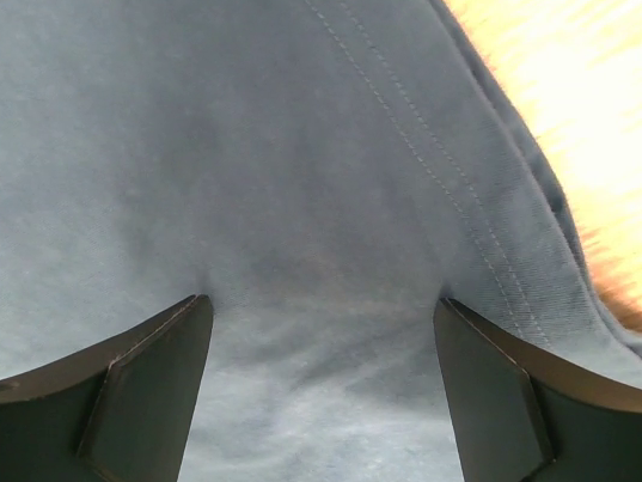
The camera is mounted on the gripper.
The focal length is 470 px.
Query: At what distance from the camera does the point at (x=482, y=147) appear?
Result: 123mm.
Query: Can you tell how far the point at (x=154, y=288) is from the camera?
Result: 155mm.
Query: Work out how far the point at (x=154, y=288) is from the point at (x=252, y=95).
Result: 72mm.
Query: Is the point at (x=444, y=254) or the point at (x=385, y=68) the nearer one?
Result: The point at (x=385, y=68).
Query: Please tell me the depth of the point at (x=252, y=95) as seen from the camera.
Result: 123mm.
Query: what depth is the point at (x=30, y=22) at
Result: 121mm.
Query: how far away is the point at (x=289, y=128) from the camera in this shot
Result: 127mm.
Query: The point at (x=30, y=22) and the point at (x=444, y=254): distance?
Result: 127mm.
